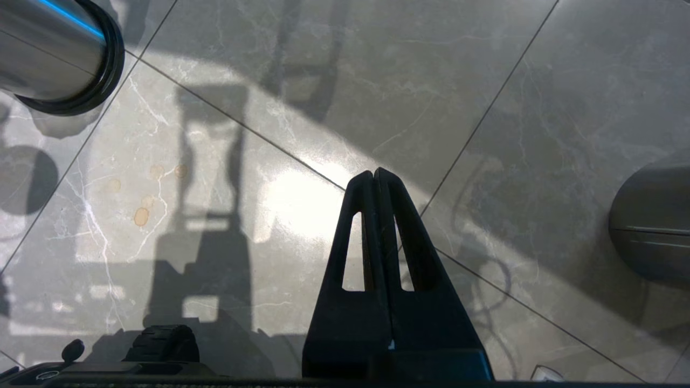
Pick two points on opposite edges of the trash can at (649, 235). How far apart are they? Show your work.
True size ~ 19.0 cm
Edge pixels: (649, 165), (649, 279)
Apparent size = 279 - 165 = 114 px
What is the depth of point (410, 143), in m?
0.611
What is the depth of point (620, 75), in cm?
59.7
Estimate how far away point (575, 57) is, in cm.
60.1
